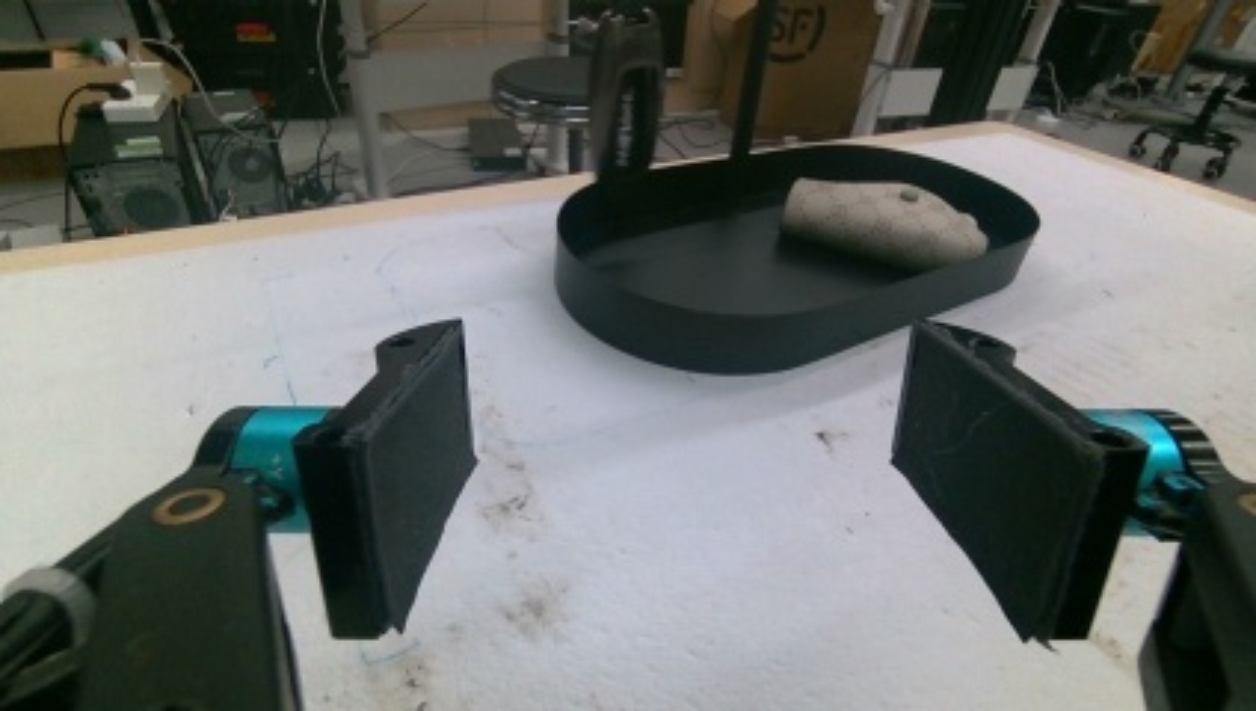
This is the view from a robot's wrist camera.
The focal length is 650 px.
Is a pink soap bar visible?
No.
